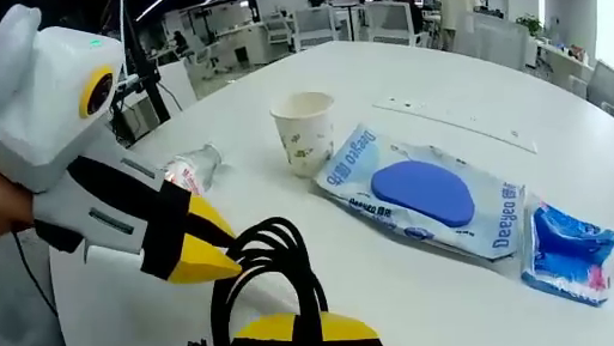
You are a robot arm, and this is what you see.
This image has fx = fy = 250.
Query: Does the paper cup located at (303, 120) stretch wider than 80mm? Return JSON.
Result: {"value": false}
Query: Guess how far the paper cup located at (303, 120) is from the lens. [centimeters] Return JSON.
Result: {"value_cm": 23.2}
